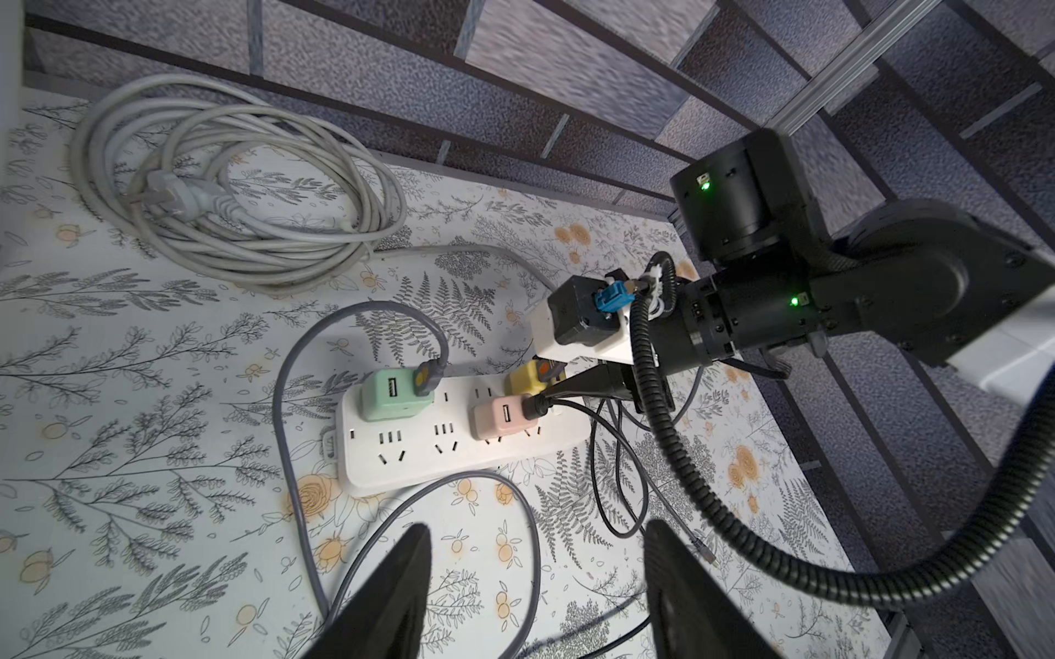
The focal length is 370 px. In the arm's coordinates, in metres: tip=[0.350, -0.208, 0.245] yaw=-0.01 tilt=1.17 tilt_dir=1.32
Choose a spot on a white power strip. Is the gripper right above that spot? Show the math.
White power strip: pixel (393, 454)
Going straight down, the gripper lands at: (367, 589)
Gap right in the image ≈ -0.007 m (measured in the arm's xy plane; from this camera angle, the point appears right of the landing spot)
Gap up in the image ≈ 0.076 m
Image right, in the arm's axes = (cos(yaw), sin(yaw)) = (cos(-0.01), sin(-0.01)) = (1.000, -0.010)
Image up, in the arm's axes = (-sin(yaw), cos(yaw)) = (0.010, 1.000)
Move = gap right * image right + gap up * image up = -0.007 * (1.000, -0.010) + 0.076 * (0.010, 1.000) = (-0.006, 0.076) m
Target = tip + move = (0.350, -0.208) + (-0.006, 0.076) = (0.344, -0.132) m
Length of the move = sqrt((-0.006)^2 + 0.076^2) = 0.076 m
Lined up (within 0.02 m)? 0.076 >= 0.02, so no
